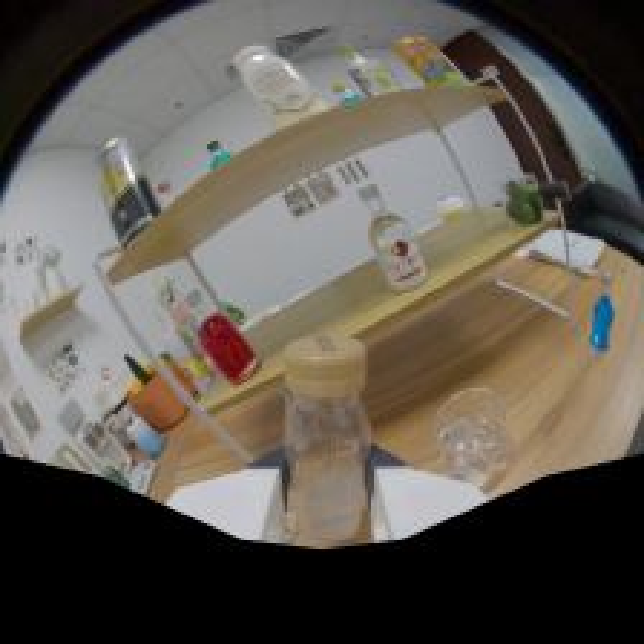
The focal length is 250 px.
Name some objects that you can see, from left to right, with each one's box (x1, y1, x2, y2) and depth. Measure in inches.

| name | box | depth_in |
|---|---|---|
| orange pot | [126, 374, 190, 431] | 22.3 |
| white paper stack | [167, 469, 285, 543] | 2.5 |
| red bottle | [198, 313, 259, 385] | 8.6 |
| green potted plant | [224, 302, 247, 328] | 55.0 |
| clear glass liquor bottle | [359, 184, 428, 293] | 7.7 |
| white paper stack | [371, 466, 486, 543] | 2.5 |
| clear drinking glass | [434, 388, 515, 489] | 7.3 |

